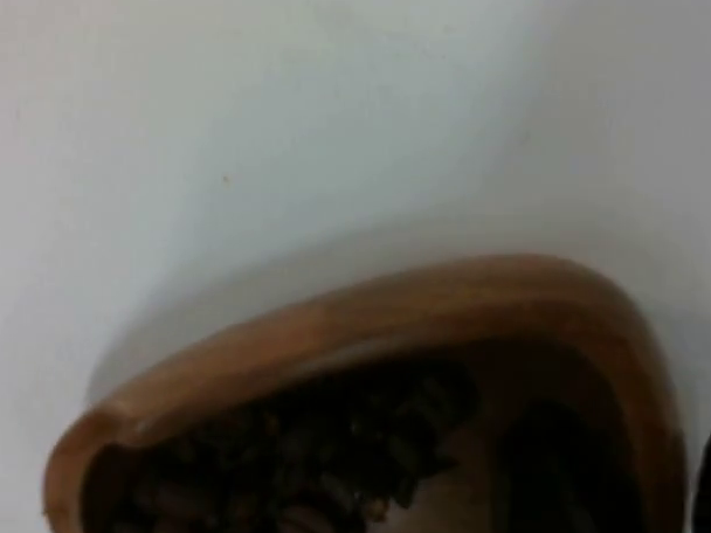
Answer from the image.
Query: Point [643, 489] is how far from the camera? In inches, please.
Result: about 4.8 in
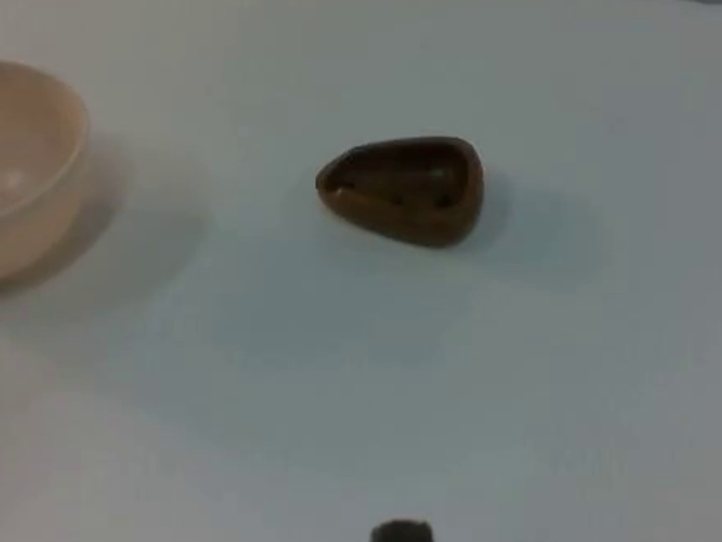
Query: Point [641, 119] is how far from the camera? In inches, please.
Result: about 24.6 in
